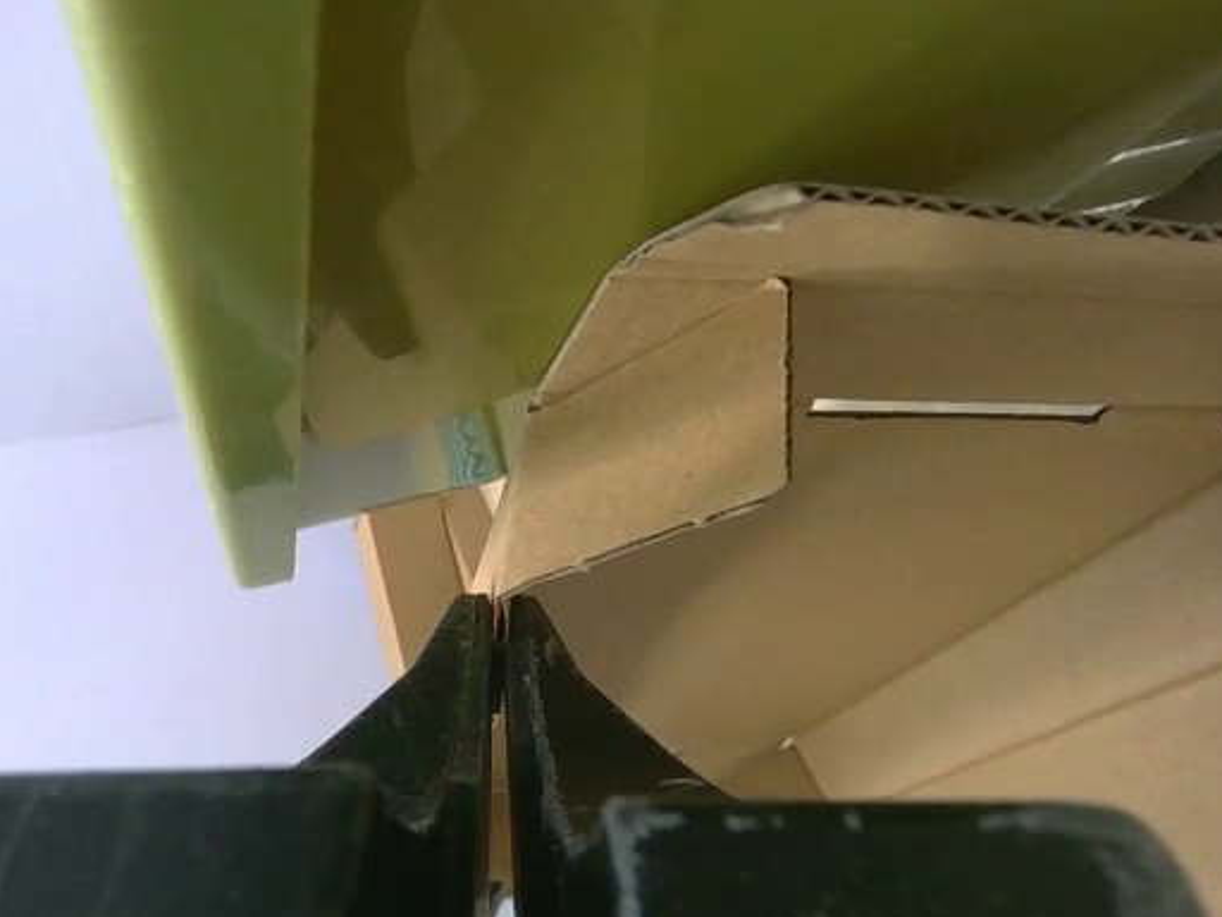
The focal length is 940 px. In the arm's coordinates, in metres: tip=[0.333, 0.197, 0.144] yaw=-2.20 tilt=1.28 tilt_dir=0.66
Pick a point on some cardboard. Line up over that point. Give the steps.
Cardboard: at (877, 502)
Spot straight below the gripper: (1006, 512)
Offset right in the picture ≈ -0.006 m
Offset up in the picture ≈ 0.004 m
Picture right, in the arm's axes = (cos(yaw), sin(yaw)) = (cos(-2.20), sin(-2.20)) = (-0.589, -0.808)
Picture up, in the arm's axes = (-sin(yaw), cos(yaw)) = (0.808, -0.589)
Move = offset right × picture right + offset up × picture up = -0.006 × (-0.589, -0.808) + 0.004 × (0.808, -0.589) = (0.007, 0.002) m
New position = tip + move = (0.333, 0.197) + (0.007, 0.002) = (0.340, 0.199) m
Distance to move = √(0.007² + 0.002²) = 0.007 m
Already lined up (within 0.02 m)? 0.007 < 0.02, so yes
